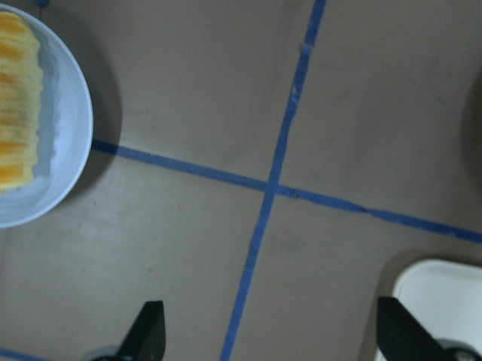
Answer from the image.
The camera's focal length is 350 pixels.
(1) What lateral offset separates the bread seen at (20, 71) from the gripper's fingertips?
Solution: Looks like 20.0 cm left.
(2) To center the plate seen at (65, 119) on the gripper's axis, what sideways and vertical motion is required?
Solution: Go 17.7 cm left and 9.5 cm up.
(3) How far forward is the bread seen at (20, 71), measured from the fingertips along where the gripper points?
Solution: Roughly 14.9 cm.
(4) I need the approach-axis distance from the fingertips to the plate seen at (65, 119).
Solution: Looks like 17.7 cm.
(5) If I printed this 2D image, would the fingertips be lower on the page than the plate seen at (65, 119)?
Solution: Yes.
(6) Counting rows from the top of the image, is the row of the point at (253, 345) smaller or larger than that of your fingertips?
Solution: The row number is larger for the point at (253, 345).
